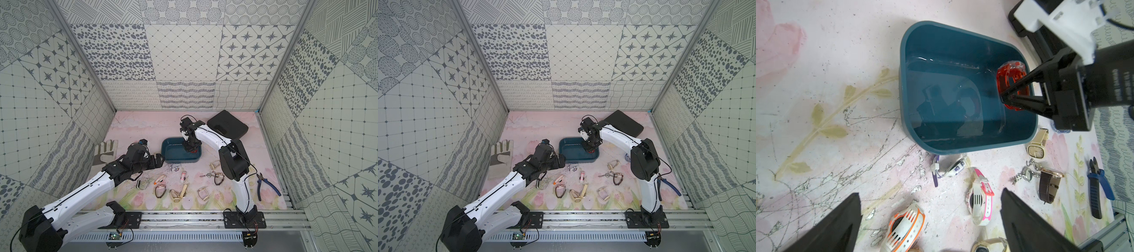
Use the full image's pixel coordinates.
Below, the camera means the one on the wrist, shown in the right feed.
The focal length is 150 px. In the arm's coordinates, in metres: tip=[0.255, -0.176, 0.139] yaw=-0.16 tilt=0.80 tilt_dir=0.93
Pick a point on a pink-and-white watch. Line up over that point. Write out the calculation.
Pink-and-white watch: pixel (980, 199)
Spot straight below the gripper: (893, 175)
Offset right in the picture: about 0.132 m
Offset up in the picture: about -0.038 m
Picture right, in the arm's axes = (cos(yaw), sin(yaw)) = (cos(-0.16), sin(-0.16)) = (0.987, -0.159)
Picture up, in the arm's axes = (-sin(yaw), cos(yaw)) = (0.159, 0.987)
Move = offset right * picture right + offset up * picture up = 0.132 * (0.987, -0.159) + (-0.038) * (0.159, 0.987) = (0.124, -0.058) m
Goal = tip + move = (0.255, -0.176) + (0.124, -0.058) = (0.379, -0.234) m
Distance to move = sqrt(0.124^2 + (-0.058)^2) = 0.137 m
Already lined up (within 0.02 m)? 0.137 >= 0.02, so no
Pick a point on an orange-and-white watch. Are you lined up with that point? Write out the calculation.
Orange-and-white watch: pixel (906, 223)
Spot straight below the gripper: (893, 175)
Offset right in the picture: about 0.014 m
Offset up in the picture: about -0.051 m
Picture right, in the arm's axes = (cos(yaw), sin(yaw)) = (cos(-0.16), sin(-0.16)) = (0.987, -0.159)
Picture up, in the arm's axes = (-sin(yaw), cos(yaw)) = (0.159, 0.987)
Move = offset right * picture right + offset up * picture up = 0.014 * (0.987, -0.159) + (-0.051) * (0.159, 0.987) = (0.006, -0.053) m
Goal = tip + move = (0.255, -0.176) + (0.006, -0.053) = (0.261, -0.229) m
Distance to move = sqrt(0.006^2 + (-0.053)^2) = 0.053 m
Lined up (within 0.02 m)? 0.053 >= 0.02, so no
